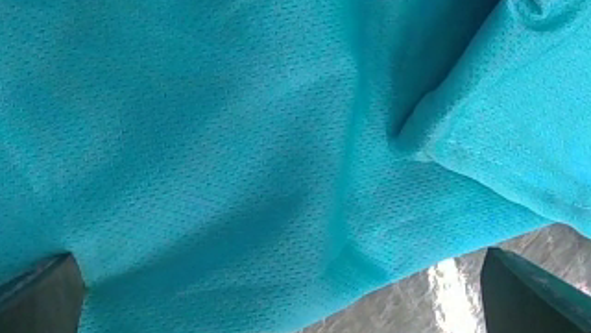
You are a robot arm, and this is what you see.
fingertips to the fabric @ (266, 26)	50 mm
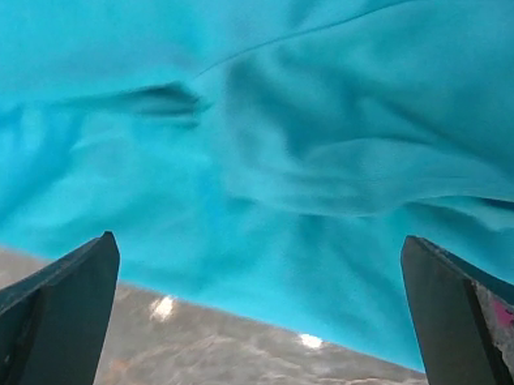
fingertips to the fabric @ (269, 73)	93 mm
